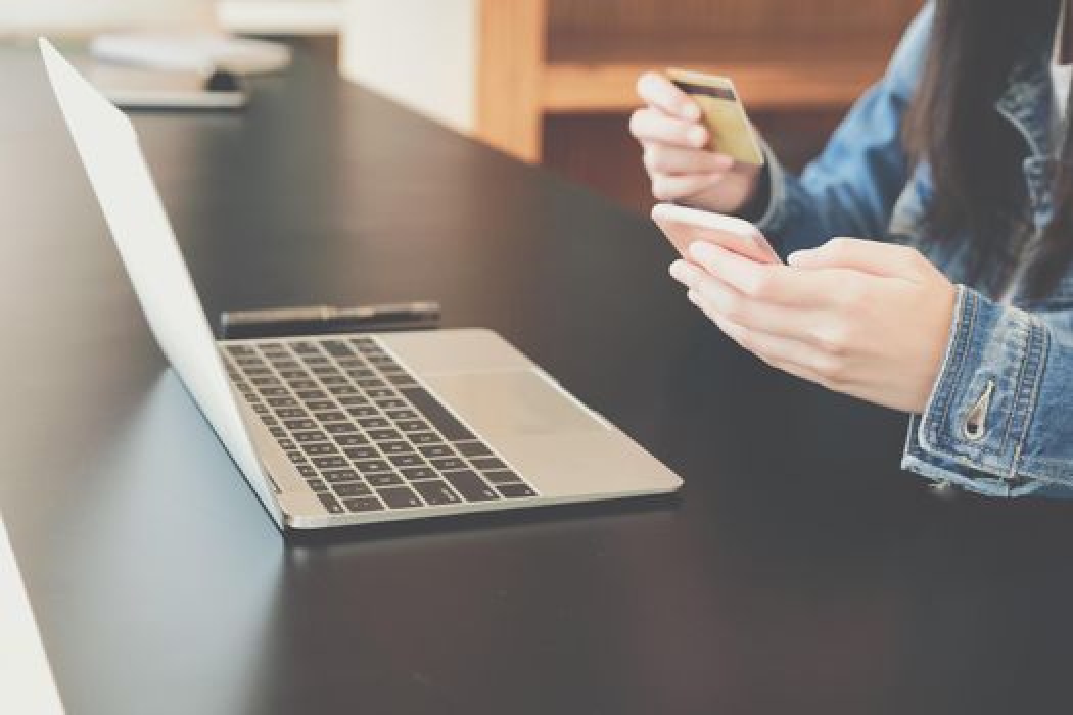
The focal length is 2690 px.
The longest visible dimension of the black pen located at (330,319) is 0.13 meters.
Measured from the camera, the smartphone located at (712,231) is 1.34 meters away.
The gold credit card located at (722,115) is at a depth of 1.61 meters.
